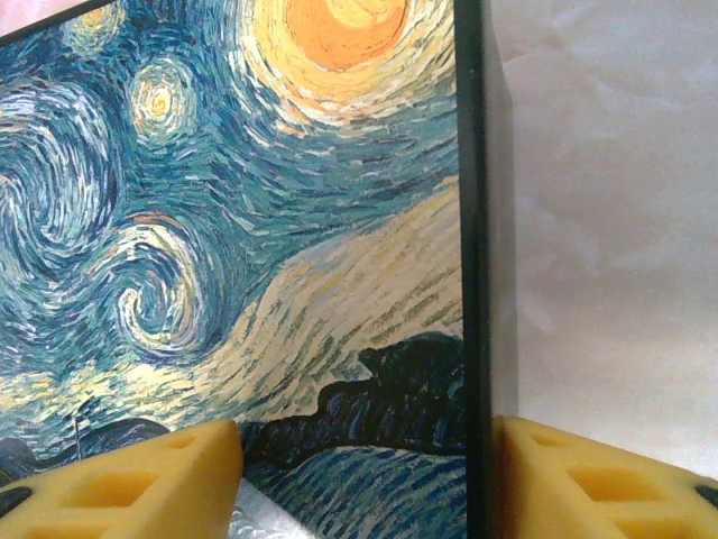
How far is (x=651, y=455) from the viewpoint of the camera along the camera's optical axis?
0.436 feet

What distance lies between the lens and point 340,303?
83 mm

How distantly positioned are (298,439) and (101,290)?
66 millimetres

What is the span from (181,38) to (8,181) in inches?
2.83

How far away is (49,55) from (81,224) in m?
0.05

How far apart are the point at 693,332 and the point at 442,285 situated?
10.1 cm

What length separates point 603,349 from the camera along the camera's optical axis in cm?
13.9

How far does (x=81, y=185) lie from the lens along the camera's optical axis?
0.12 m

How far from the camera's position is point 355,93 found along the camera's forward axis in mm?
81

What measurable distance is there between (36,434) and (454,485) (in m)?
0.12

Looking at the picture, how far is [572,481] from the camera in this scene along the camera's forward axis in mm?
66

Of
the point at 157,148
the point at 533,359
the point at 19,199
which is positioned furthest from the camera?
the point at 533,359

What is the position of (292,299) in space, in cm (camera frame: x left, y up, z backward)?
(1.3, -0.5, -8.7)

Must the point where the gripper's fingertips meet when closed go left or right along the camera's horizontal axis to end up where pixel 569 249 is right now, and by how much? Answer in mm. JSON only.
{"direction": "right", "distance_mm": 68}

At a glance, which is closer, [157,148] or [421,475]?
[421,475]

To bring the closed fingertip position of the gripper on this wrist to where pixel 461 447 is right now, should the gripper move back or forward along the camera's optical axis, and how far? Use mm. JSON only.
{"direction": "back", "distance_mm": 21}

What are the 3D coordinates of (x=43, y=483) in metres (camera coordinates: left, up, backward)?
(0.047, -0.031, -0.065)

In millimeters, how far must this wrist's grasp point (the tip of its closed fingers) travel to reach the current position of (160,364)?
50

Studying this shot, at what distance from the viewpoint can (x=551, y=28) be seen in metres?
0.14

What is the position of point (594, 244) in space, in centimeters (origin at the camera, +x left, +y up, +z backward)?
(-7.5, 1.0, -14.0)

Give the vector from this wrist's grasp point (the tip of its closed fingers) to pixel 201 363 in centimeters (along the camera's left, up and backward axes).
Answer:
(3.6, 1.6, -0.4)

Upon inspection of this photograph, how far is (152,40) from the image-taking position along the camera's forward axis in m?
0.10

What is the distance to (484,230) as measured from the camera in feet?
0.24

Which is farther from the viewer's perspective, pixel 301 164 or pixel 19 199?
pixel 19 199

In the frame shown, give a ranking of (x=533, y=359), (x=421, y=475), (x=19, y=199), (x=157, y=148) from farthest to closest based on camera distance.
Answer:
(x=533, y=359)
(x=19, y=199)
(x=157, y=148)
(x=421, y=475)

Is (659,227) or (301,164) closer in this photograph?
(301,164)

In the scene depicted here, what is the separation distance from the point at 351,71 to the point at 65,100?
8.7cm
